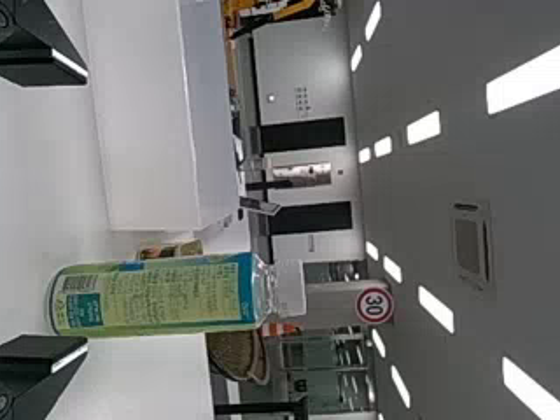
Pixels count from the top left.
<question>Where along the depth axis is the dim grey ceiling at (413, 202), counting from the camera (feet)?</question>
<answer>Around 19.3 feet.</answer>
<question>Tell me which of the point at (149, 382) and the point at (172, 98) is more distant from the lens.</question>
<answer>The point at (149, 382).</answer>
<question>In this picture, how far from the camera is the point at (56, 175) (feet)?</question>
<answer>Around 1.2 feet.</answer>
